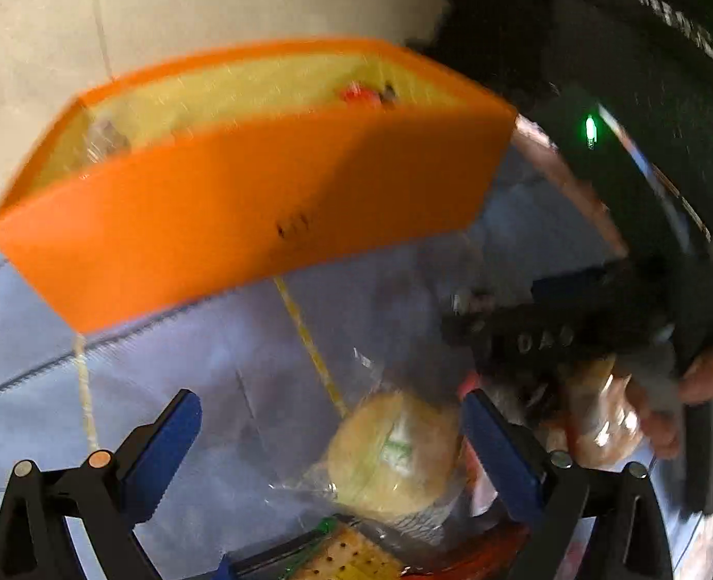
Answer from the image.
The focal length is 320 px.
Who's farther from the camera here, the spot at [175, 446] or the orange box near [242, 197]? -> orange box near [242, 197]
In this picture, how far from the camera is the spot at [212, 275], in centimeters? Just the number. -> 19.2
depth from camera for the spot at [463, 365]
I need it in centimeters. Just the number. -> 19.7
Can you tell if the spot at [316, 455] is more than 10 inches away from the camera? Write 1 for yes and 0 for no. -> 0
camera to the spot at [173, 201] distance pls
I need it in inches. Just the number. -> 5.5
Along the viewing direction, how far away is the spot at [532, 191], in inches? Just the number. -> 13.2
